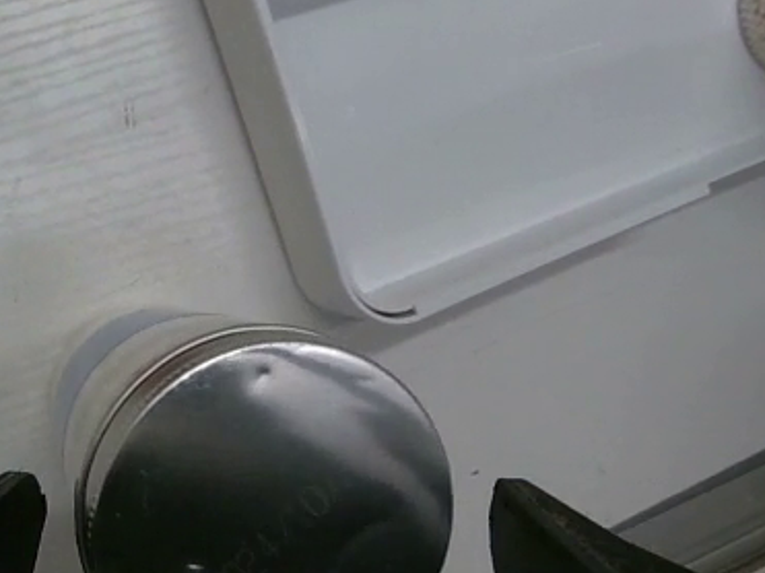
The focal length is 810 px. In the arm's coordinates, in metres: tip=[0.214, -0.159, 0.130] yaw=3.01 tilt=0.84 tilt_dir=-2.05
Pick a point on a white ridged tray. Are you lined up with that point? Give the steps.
White ridged tray: pixel (481, 87)
Spot straight below the gripper: (260, 494)
Offset right in the picture: about 0.116 m
Offset up in the picture: about 0.111 m
Picture right, in the arm's axes = (cos(yaw), sin(yaw)) = (cos(3.01), sin(3.01)) = (-0.991, 0.131)
Picture up, in the arm's axes = (-sin(yaw), cos(yaw)) = (-0.131, -0.991)
Move = offset right * picture right + offset up * picture up = 0.116 * (-0.991, 0.131) + 0.111 * (-0.131, -0.991) = (-0.129, -0.095) m
New position = tip + move = (0.214, -0.159) + (-0.129, -0.095) = (0.085, -0.254) m
Length of the move = sqrt((-0.129)^2 + (-0.095)^2) = 0.160 m
Lined up (within 0.02 m)? 0.160 >= 0.02, so no
